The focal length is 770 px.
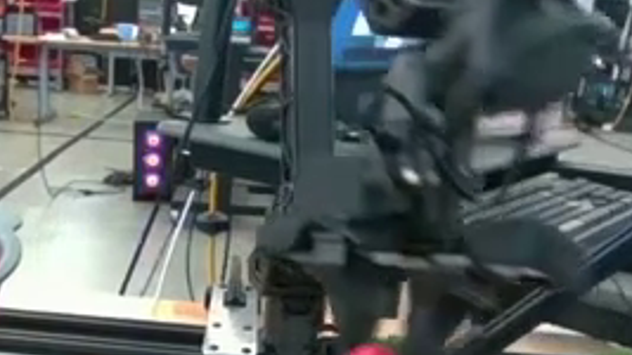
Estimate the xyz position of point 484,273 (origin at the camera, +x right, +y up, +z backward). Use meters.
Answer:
(0.086, -0.052, -0.422)

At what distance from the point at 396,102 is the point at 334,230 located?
85 mm

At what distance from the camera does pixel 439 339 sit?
44.0 cm

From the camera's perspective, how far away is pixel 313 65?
2.269 ft

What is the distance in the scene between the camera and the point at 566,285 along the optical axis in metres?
0.413

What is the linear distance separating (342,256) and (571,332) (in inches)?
20.51

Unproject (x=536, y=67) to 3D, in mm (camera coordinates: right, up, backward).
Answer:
(105, 52, -406)

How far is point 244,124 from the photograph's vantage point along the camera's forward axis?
117.8 cm

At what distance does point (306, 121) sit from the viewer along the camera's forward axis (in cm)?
69.2

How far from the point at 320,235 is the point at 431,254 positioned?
0.070m

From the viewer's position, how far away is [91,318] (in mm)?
737

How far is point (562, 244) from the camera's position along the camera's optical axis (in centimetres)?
40.2

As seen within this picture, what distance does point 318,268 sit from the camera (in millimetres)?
468

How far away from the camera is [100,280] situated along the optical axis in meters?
3.027

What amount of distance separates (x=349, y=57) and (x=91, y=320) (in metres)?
0.510

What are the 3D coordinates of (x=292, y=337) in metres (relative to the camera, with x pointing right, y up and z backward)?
(-0.023, -0.147, -0.701)
